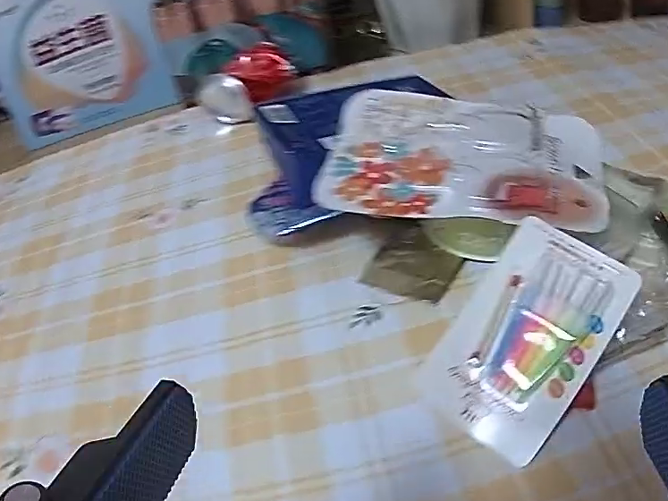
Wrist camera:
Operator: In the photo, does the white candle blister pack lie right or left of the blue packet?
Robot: right
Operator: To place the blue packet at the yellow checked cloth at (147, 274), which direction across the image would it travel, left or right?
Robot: left
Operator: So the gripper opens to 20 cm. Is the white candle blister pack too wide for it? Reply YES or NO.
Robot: NO.
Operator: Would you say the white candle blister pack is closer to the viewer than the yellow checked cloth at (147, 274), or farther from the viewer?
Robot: closer
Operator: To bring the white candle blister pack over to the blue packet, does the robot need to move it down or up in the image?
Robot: up
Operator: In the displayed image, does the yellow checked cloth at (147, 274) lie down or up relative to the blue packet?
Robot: down
